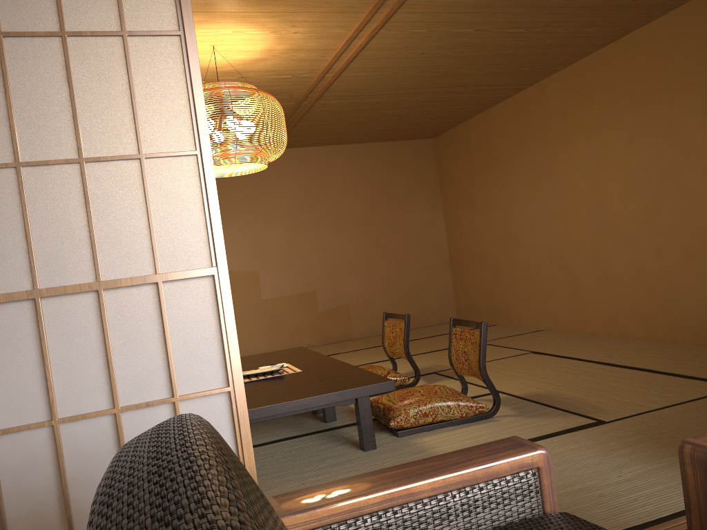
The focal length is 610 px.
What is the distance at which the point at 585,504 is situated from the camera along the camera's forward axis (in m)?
2.20

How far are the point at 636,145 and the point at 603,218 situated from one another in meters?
0.73

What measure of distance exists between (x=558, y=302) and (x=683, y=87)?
2.40m

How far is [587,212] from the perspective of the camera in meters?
5.64

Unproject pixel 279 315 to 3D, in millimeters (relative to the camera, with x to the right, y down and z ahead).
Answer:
(-916, 475, 7559)

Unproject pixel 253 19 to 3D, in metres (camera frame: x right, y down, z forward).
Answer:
(-0.60, -1.55, 3.67)

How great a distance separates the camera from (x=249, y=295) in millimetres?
7449

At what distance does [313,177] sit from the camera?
7.73 meters

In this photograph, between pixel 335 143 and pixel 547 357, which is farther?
pixel 335 143

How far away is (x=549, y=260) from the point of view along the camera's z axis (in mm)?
6263

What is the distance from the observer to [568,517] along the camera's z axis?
1244mm

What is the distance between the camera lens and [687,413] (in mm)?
3072

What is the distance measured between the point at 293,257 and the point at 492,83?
3171 mm

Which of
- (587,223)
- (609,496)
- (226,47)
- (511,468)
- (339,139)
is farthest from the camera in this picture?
(339,139)

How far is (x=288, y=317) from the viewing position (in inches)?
299

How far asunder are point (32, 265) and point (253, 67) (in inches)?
137

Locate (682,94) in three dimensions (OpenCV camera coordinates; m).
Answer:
(2.43, -1.35, 4.52)

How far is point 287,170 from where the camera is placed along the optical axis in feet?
25.0

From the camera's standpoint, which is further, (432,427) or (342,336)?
(342,336)

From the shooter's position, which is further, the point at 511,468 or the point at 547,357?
the point at 547,357

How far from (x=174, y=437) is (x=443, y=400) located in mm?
2734

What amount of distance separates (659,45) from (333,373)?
11.6 ft

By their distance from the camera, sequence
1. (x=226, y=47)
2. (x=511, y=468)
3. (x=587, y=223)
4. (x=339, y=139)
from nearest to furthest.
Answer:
(x=511, y=468) < (x=226, y=47) < (x=587, y=223) < (x=339, y=139)
